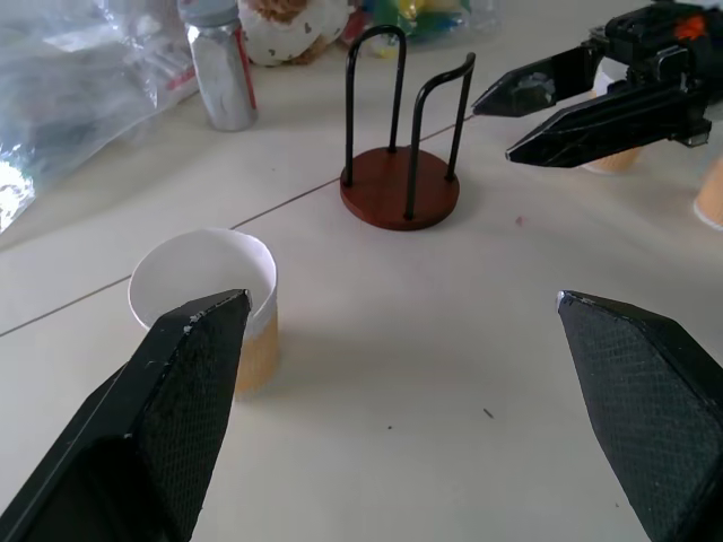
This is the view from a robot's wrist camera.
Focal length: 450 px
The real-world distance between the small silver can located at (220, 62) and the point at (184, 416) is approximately 38 cm.
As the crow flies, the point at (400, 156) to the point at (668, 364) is 36 cm.
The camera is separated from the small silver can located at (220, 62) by 38 cm.
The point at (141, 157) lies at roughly 42 cm from the camera.
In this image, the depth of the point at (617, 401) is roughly 8 cm.
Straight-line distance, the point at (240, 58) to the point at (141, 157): 13 cm.
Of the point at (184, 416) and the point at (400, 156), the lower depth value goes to the point at (184, 416).
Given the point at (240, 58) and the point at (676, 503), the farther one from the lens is the point at (240, 58).
